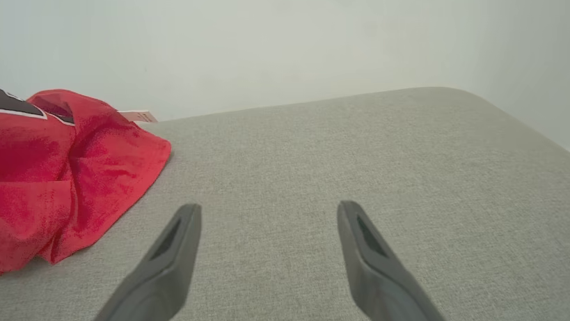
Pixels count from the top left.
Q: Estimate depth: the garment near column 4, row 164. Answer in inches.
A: 10.2
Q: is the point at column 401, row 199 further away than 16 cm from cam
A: Yes
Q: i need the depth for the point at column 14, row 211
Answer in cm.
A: 23.6
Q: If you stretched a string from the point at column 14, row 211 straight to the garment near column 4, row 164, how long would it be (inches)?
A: 1.8
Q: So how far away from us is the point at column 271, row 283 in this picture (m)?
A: 0.225
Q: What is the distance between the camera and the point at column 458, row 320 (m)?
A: 0.195
